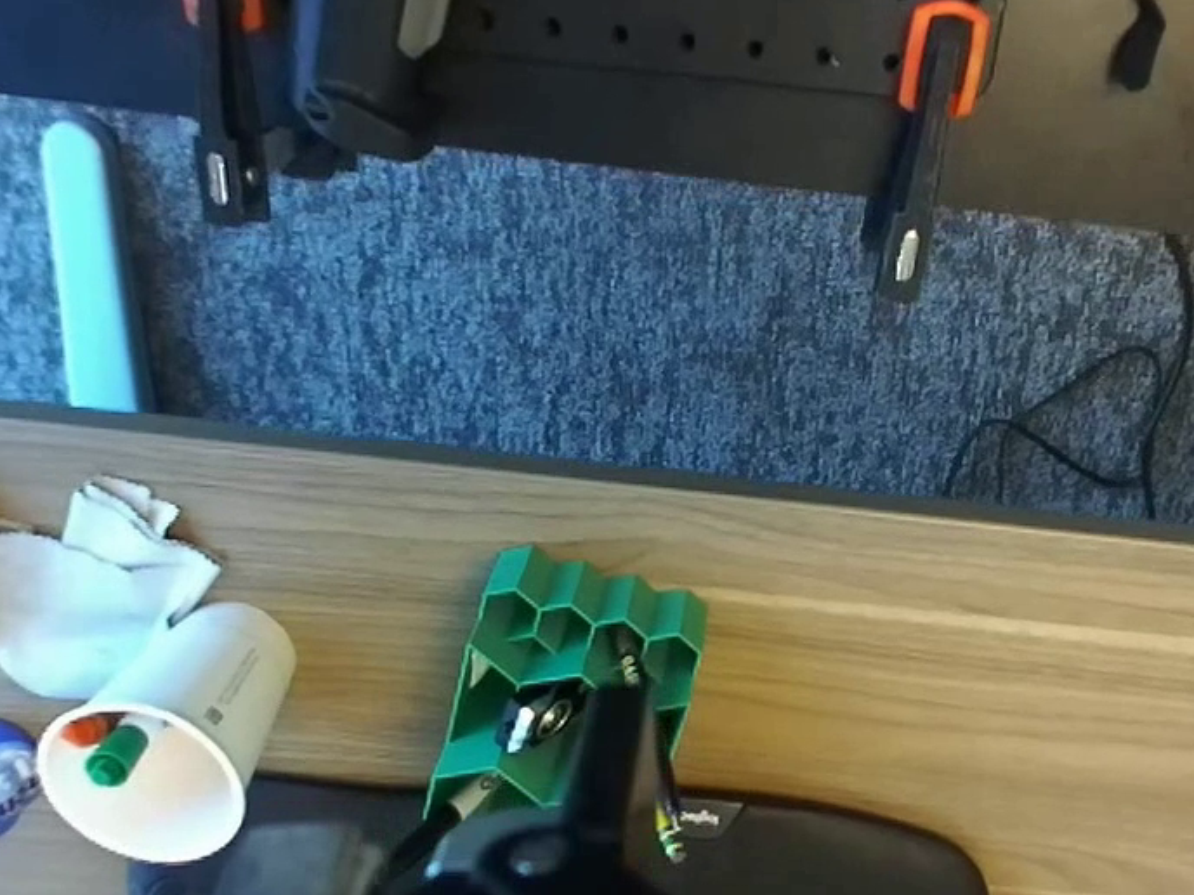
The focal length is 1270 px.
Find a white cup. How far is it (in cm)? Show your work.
Position in the image: (202, 682)
Edge pixels: (80, 832), (293, 655)
Size in the image = sqrt((293 - 80)**2 + (832 - 655)**2) = 277 px
Physical size ~ 12.3 cm
Depth = focal length * physical size / size in the image = 1270 * 12.3 / 277 = 56.4 cm
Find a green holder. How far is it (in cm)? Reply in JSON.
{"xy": [564, 613], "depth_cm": 58.8}
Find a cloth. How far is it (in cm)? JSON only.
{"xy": [94, 587], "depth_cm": 61.3}
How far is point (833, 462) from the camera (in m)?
1.36
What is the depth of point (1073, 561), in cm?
59.0
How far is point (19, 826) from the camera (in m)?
0.71
